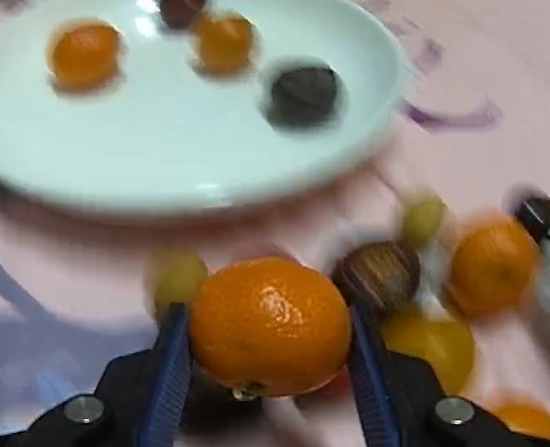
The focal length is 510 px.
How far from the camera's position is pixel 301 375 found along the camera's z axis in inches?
4.31

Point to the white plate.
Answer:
[68,174]

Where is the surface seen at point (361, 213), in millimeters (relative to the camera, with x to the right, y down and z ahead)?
(40, -4, 232)

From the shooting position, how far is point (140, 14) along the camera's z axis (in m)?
0.333

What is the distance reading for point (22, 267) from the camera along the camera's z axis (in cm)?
19.5

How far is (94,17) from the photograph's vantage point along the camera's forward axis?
32.2 cm

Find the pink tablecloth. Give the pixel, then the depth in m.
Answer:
[514, 58], 0.355 m

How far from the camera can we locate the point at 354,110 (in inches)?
10.44

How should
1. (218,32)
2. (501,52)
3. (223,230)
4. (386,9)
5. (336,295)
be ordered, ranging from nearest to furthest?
(336,295) → (223,230) → (218,32) → (501,52) → (386,9)

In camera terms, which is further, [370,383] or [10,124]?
[10,124]

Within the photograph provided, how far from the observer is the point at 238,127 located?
0.263 m

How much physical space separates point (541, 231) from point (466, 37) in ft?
0.741

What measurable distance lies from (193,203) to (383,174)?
11.1 centimetres

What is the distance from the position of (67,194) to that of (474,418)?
0.157m

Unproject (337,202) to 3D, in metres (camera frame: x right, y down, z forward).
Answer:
(0.029, -0.010, 0.237)

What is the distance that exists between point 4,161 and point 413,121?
0.731 ft

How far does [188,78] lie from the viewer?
0.292m

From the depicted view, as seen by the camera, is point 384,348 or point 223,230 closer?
point 384,348

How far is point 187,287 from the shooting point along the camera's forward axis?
17.5cm
